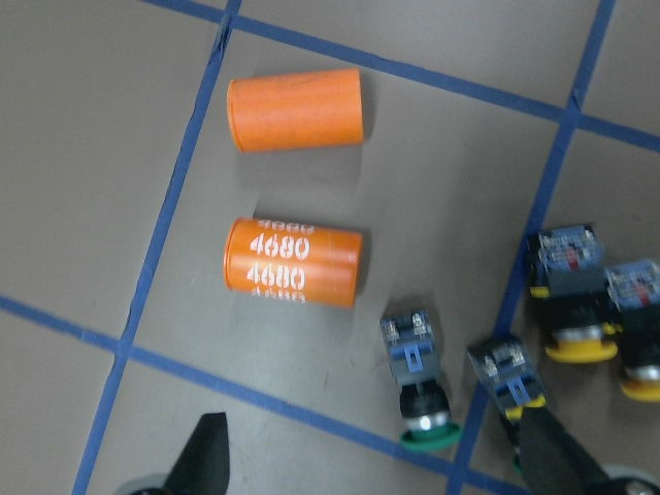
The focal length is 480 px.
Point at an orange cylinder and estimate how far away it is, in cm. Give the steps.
Location: (307, 108)
Opposite edges: (228, 115), (361, 105)
Apparent size = √((361 − 228)² + (115 − 105)²) = 133 px
Physical size ≈ 8.0 cm
Distance = focal length × physical size / apparent size = 480 × 8.0 / 133 = 28.9 cm
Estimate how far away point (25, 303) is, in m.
0.345
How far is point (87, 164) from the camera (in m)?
0.341
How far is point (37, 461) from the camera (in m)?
0.343
